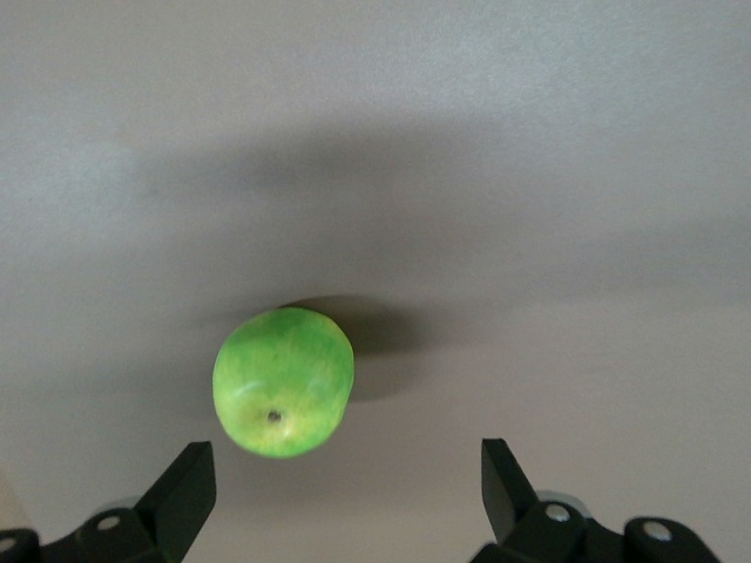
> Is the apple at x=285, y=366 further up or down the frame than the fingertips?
In the frame, the apple at x=285, y=366 appears further up.
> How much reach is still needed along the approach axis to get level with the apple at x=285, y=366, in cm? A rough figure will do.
7 cm or so.
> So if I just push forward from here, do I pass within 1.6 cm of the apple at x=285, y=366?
no
